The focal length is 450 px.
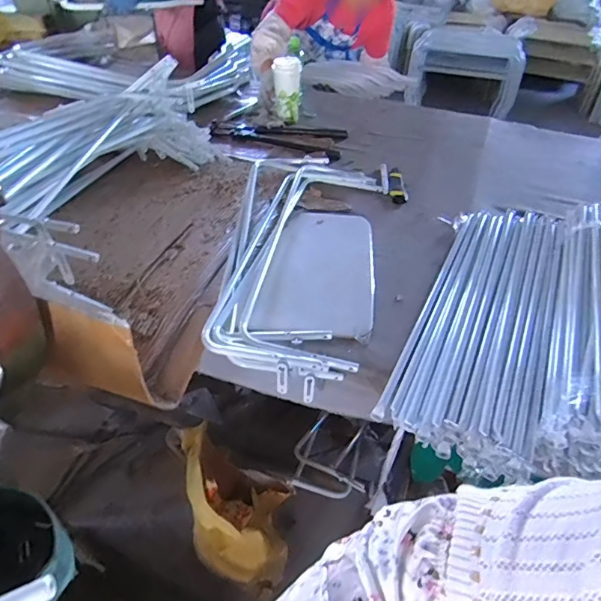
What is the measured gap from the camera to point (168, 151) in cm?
120.5

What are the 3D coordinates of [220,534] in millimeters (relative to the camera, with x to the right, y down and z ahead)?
(-167, 486, 947)

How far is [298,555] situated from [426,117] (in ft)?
4.36

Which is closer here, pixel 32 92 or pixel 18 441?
pixel 18 441

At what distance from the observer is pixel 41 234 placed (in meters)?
0.75

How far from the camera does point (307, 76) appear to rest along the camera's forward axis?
1980 mm

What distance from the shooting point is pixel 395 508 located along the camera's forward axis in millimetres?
283

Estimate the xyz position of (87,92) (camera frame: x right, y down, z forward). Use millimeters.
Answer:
(-729, -712, 1541)

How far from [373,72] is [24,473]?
197.4 cm

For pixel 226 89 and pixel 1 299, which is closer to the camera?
pixel 1 299

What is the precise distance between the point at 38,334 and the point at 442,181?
103.7 cm

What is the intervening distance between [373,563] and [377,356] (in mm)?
514

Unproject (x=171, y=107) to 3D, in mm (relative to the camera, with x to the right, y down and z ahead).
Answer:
(-335, -499, 1165)

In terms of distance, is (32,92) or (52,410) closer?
(52,410)

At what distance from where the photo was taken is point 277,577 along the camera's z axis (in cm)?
116.7

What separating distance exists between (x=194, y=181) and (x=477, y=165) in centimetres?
79.2

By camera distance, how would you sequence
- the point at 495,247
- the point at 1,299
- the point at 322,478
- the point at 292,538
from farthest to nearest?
the point at 292,538
the point at 322,478
the point at 495,247
the point at 1,299

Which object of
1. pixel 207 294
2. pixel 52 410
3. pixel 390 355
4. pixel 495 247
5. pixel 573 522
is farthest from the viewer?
pixel 52 410

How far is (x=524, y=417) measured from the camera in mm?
629

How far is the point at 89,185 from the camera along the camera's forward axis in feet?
3.83

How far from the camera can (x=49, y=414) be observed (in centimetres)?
140.2

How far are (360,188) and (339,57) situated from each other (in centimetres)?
128.2

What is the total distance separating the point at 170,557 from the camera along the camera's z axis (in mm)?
1210
